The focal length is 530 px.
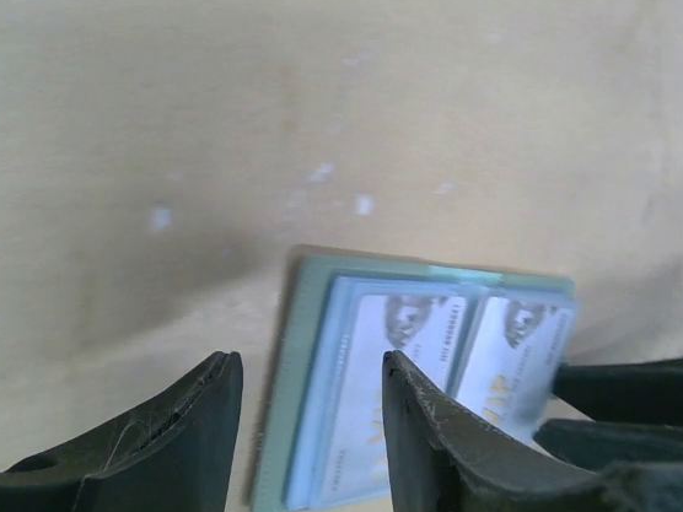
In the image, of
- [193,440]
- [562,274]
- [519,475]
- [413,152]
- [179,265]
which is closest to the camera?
[519,475]

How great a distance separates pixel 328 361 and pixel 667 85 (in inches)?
8.75

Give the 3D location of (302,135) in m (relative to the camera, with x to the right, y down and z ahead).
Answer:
(-0.012, -0.038, 0.170)

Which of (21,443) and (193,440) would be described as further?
(21,443)

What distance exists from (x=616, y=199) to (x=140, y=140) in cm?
23.0

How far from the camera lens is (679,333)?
0.347m

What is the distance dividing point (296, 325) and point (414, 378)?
76mm

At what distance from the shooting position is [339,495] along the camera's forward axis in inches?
8.38

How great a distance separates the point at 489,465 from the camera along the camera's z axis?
70mm

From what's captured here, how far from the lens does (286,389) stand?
0.622 feet

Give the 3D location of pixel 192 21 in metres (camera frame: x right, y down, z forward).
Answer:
(-0.040, -0.063, 0.144)

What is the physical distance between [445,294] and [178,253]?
0.335 feet

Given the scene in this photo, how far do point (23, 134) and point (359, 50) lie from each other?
101 millimetres

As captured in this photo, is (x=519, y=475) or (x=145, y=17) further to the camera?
(x=145, y=17)

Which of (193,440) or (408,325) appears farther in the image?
(408,325)

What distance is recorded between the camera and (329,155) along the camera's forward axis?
0.579 ft

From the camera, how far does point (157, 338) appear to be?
0.531 feet

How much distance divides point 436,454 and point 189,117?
11.6 centimetres

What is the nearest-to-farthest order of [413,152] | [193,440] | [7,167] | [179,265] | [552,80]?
[193,440] → [7,167] → [179,265] → [413,152] → [552,80]

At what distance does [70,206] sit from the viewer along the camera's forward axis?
0.140 m

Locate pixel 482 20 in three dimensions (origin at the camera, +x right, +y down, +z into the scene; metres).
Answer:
(0.051, -0.086, 0.194)

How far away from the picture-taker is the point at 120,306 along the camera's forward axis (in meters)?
0.153

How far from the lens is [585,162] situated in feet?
0.812
